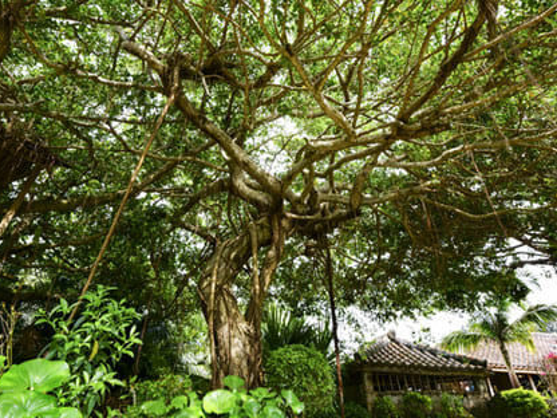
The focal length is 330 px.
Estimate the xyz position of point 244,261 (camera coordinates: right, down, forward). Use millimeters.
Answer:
(-415, 637, 3951)

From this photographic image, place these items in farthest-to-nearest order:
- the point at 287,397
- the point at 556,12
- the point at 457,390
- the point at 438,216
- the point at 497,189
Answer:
1. the point at 457,390
2. the point at 438,216
3. the point at 497,189
4. the point at 556,12
5. the point at 287,397

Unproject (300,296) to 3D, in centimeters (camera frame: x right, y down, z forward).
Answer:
(45, 180, 675)

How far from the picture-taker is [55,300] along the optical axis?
7.26 m

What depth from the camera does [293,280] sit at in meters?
6.61

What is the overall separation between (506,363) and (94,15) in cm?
1669

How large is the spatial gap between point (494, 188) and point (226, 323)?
3910mm

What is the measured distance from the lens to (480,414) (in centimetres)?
1143

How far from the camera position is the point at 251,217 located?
424 centimetres

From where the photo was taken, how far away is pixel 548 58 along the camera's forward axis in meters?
2.81

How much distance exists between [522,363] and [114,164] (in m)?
17.1

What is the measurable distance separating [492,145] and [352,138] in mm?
1136

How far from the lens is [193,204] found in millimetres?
4482

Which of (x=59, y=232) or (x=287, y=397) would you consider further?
(x=59, y=232)

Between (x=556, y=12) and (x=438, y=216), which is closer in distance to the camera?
(x=556, y=12)

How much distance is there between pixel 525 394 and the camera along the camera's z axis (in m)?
10.5

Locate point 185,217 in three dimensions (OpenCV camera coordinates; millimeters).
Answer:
(-1485, 138, 5209)

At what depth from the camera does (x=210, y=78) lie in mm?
3936

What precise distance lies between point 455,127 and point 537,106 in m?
0.86

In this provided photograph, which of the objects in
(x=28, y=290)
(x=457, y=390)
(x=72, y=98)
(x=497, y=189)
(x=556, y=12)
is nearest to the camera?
(x=556, y=12)

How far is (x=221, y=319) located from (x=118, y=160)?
2608 mm

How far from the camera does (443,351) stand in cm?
1323

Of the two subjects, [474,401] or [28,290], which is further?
[474,401]
